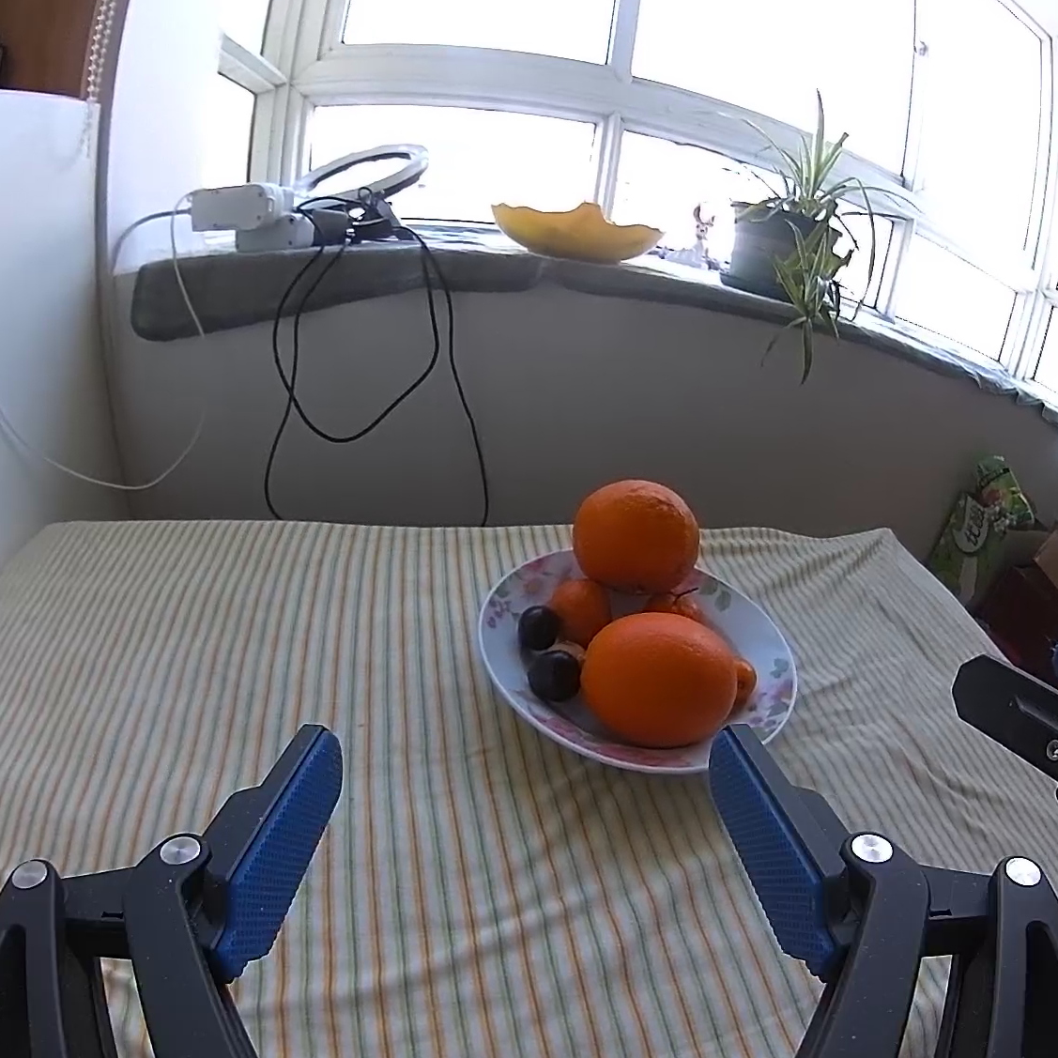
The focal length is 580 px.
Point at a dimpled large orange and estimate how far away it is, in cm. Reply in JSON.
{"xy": [633, 528], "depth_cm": 30.3}
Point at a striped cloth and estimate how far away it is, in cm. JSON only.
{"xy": [529, 964], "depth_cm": 18.4}
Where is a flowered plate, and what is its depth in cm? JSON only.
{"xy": [524, 587], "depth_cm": 34.1}
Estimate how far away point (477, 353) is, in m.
0.541
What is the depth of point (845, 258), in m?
0.444
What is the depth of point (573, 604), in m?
0.315
